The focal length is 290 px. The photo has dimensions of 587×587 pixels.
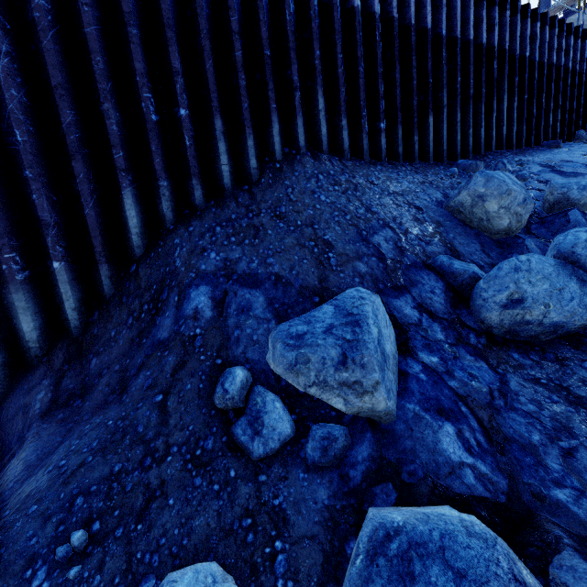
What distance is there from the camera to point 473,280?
370 centimetres

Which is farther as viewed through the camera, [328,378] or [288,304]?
[288,304]

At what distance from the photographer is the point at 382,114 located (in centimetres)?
611

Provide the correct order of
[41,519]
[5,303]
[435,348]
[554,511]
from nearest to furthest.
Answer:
[554,511] → [41,519] → [435,348] → [5,303]

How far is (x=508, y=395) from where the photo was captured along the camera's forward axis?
2.74 meters

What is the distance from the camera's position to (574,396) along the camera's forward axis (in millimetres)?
2723

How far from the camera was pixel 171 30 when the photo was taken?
4.21m

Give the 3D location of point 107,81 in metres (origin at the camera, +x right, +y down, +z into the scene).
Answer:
(-2.51, -2.87, 3.97)

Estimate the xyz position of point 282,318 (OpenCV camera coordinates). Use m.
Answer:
(-0.13, 0.30, 3.45)

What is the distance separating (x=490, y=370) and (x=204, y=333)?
3074 millimetres

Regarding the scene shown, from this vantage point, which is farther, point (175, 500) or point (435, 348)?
point (435, 348)

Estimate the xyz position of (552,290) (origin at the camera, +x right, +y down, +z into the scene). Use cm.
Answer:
(286, -4, 324)

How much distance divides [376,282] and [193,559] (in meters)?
3.20

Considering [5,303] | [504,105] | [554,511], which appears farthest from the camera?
[504,105]

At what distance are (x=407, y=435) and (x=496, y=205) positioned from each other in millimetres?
3558

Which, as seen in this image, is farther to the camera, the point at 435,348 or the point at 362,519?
the point at 435,348

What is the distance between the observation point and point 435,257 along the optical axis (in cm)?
423

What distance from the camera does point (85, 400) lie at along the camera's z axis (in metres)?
3.55

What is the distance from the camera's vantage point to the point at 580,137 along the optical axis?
8.80m

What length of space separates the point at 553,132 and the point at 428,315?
10361mm

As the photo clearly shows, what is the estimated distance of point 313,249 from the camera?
4.16 m

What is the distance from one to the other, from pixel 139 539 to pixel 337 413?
1721 millimetres

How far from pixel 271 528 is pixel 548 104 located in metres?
12.9
